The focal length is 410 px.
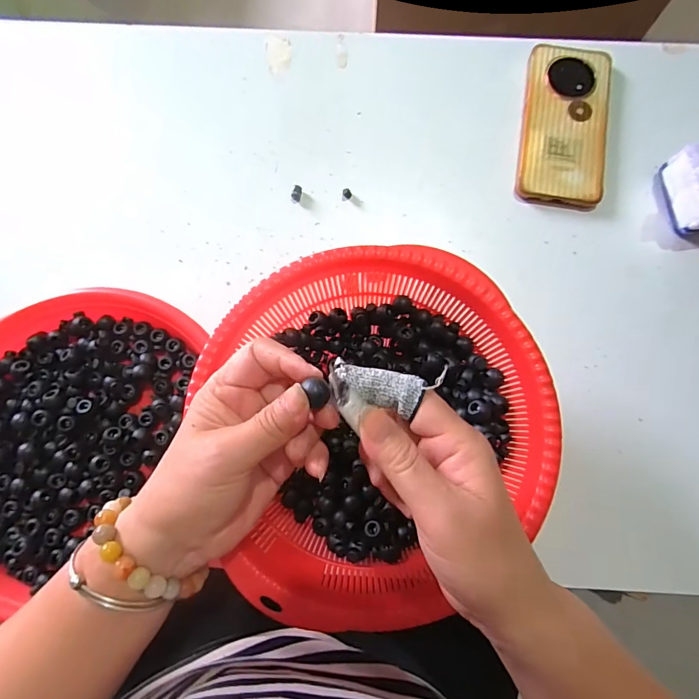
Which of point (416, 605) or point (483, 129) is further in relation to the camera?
point (483, 129)

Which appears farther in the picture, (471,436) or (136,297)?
(136,297)

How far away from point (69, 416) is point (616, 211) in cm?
50.8

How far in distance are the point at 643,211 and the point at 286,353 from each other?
37.4cm

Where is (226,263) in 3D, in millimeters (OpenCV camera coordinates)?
(-113, -78, 377)

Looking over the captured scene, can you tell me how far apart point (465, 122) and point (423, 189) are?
3.17 inches

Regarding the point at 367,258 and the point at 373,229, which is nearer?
the point at 367,258

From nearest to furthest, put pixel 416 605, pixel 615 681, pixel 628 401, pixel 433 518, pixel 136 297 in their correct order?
pixel 433 518 → pixel 615 681 → pixel 416 605 → pixel 136 297 → pixel 628 401

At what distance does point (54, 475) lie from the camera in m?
0.330

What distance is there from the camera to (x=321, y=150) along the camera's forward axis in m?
0.395

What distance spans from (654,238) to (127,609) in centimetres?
49.1

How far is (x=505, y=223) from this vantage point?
1.255 feet

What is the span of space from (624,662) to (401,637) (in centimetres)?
18.2

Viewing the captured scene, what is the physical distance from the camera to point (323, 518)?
0.306 m

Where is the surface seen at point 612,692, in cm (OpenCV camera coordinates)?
(13.1, 17.2, 20.6)

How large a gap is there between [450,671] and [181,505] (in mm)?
287

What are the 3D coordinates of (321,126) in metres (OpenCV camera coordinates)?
(-0.027, -0.216, 0.399)

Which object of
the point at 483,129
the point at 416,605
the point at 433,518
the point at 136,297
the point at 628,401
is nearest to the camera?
the point at 433,518

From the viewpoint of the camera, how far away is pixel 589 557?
1.642 ft

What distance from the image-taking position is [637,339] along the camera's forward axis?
1.427 feet

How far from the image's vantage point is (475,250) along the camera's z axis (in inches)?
15.02

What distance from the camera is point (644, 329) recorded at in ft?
1.407

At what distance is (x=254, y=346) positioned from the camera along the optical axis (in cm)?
22.1
